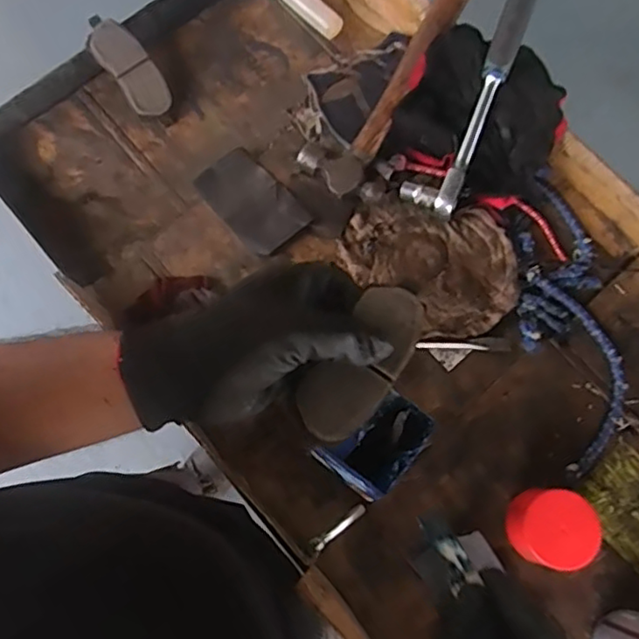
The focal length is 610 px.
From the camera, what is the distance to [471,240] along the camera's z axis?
2.049 feet

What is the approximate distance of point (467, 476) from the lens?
0.57m

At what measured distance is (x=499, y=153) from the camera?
628 millimetres

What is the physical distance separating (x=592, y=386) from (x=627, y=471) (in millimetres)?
83

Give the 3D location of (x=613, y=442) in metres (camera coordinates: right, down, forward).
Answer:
(0.277, 0.116, 0.582)

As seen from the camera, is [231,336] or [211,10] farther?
[211,10]

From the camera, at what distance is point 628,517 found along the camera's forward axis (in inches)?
22.32

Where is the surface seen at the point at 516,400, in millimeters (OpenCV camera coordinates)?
(188, 78, 590)

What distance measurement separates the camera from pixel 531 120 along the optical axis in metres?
0.62

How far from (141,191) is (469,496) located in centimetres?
44.5

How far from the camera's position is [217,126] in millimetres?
664

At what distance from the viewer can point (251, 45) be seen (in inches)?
27.35

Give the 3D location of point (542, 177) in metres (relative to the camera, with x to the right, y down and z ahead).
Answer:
(0.232, -0.148, 0.646)

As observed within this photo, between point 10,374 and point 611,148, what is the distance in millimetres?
1816

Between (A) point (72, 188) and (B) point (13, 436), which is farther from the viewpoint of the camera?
(A) point (72, 188)

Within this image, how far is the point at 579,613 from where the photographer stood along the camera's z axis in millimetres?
540

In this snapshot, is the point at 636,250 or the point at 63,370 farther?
the point at 636,250

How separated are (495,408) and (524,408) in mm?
28

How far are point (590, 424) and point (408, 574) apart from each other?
8.79 inches

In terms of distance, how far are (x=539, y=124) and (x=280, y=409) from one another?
380mm

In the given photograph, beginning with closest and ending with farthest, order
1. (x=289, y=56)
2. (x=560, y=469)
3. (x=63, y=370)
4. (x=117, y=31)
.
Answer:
(x=63, y=370), (x=560, y=469), (x=117, y=31), (x=289, y=56)

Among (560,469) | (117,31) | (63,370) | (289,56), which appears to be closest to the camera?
(63,370)

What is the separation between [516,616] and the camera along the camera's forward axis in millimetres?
345
